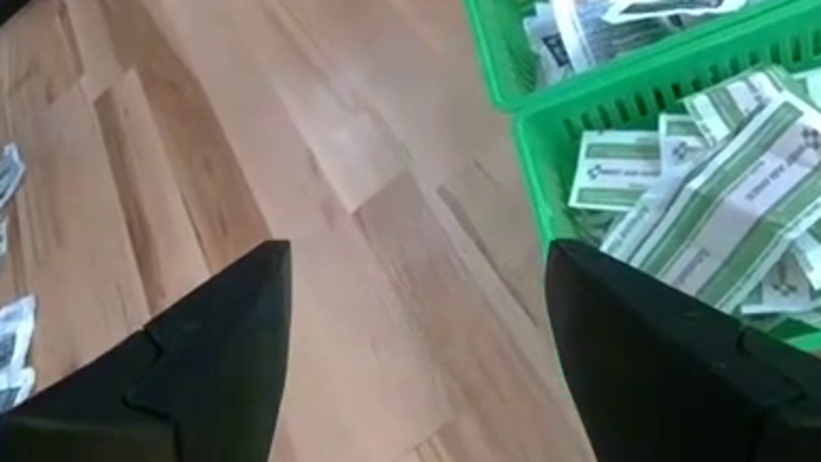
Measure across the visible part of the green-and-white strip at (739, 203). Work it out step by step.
Real size ≈ 3.5 cm
Endpoints: (702, 165), (786, 250)
Size in pixels = √((786 − 702)² + (250 − 165)²) = 120 px
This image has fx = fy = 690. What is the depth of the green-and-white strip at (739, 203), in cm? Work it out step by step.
Distance = focal length × real size ÷ size in pixels = 690 × 3.5 ÷ 120 = 20.1 cm
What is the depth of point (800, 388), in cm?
6.1
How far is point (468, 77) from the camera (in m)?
0.367
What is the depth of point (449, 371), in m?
0.294
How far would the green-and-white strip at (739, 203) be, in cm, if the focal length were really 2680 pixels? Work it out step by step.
Distance = focal length × real size ÷ size in pixels = 2680 × 3.5 ÷ 120 = 78.2 cm
